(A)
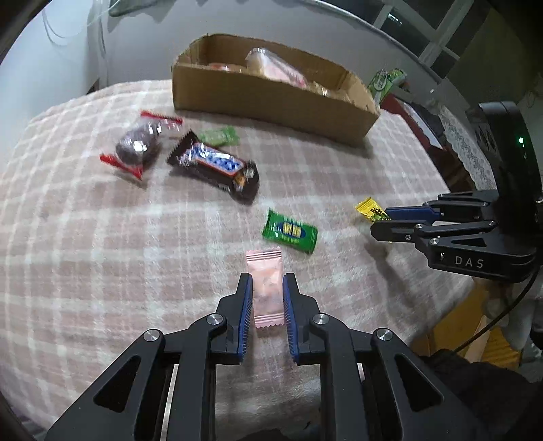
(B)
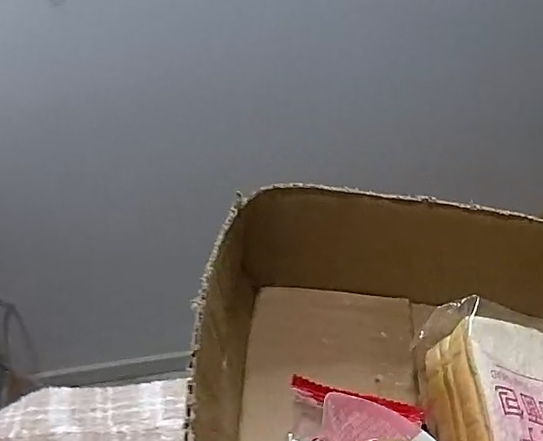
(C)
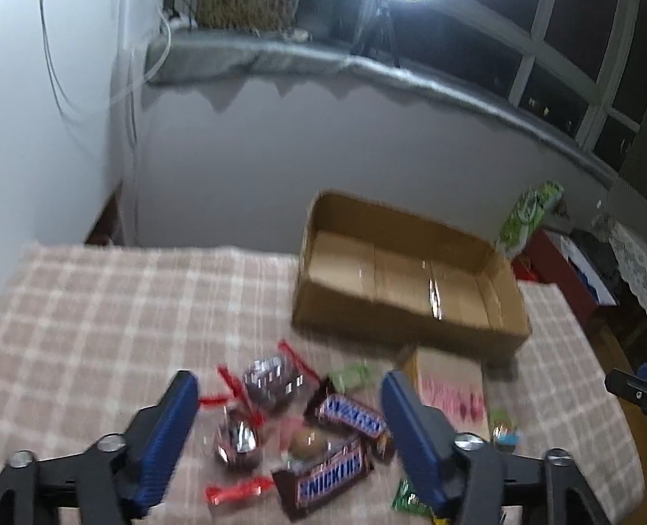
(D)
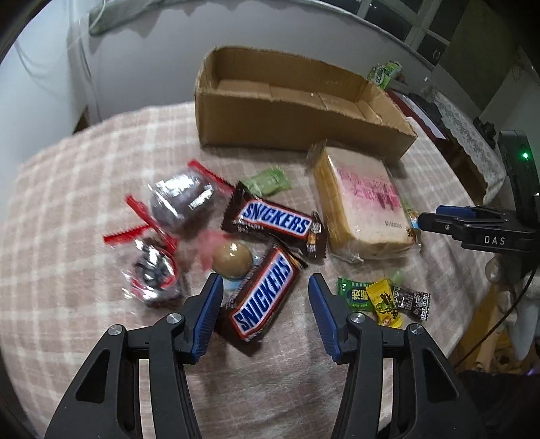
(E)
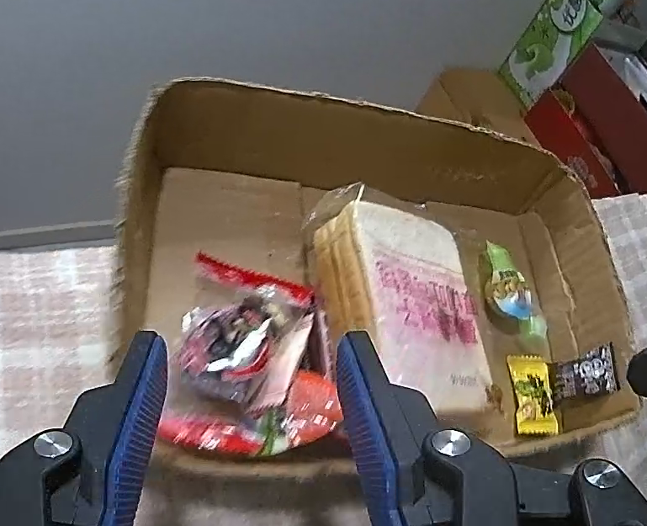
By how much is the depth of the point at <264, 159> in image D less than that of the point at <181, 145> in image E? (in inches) 2.1 in
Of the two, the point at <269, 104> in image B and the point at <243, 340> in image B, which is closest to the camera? the point at <243, 340> in image B
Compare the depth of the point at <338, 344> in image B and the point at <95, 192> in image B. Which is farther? the point at <95, 192> in image B
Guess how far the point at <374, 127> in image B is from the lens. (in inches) ~25.5 in
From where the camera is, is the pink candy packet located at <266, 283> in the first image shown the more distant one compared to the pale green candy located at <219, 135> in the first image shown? no
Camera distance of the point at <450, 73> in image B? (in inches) ~23.6 in
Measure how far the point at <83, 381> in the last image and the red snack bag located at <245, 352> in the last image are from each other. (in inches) ~3.0 in
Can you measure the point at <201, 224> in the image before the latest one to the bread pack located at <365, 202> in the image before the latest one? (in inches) ~5.2 in
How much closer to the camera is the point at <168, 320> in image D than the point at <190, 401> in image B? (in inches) 3.0 in
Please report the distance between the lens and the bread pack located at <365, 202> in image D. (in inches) ~6.1 in
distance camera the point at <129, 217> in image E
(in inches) ~7.6 in
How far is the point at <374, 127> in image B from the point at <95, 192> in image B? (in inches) ~14.3 in
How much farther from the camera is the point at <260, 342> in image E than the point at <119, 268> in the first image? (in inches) 3.4 in
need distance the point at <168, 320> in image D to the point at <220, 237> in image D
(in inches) ~3.3 in
